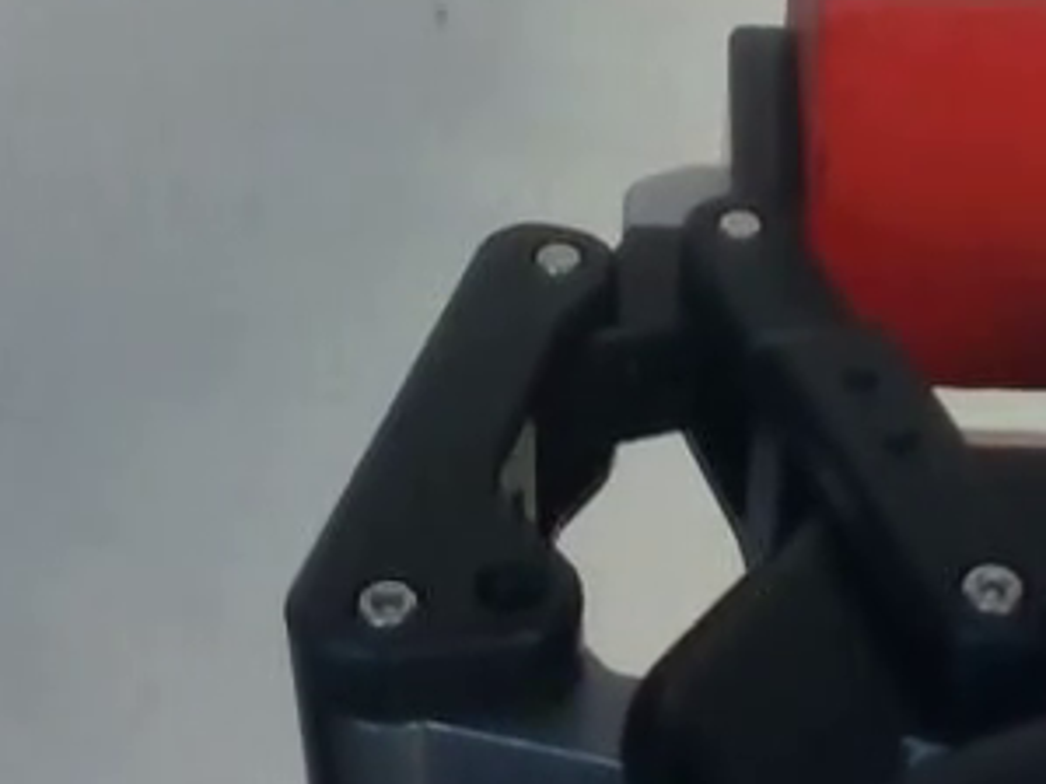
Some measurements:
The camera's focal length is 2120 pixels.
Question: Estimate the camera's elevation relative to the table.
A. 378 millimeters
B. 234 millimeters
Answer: A.

